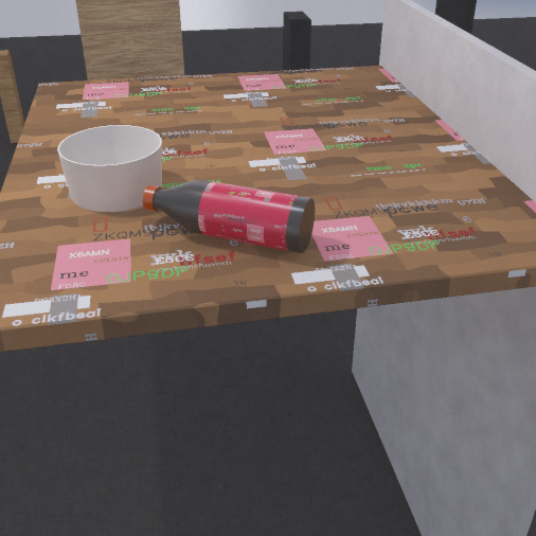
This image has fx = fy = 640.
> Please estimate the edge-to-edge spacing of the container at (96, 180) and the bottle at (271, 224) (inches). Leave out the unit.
1.1
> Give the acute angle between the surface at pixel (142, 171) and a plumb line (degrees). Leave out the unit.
4
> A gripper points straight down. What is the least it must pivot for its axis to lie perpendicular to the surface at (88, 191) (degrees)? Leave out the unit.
85
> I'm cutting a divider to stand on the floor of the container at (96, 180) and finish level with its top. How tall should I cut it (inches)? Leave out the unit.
2.6
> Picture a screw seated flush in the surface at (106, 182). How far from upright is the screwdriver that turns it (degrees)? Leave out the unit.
86
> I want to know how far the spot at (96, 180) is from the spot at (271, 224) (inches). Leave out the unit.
9.4
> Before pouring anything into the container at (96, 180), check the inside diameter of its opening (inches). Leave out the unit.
5.0
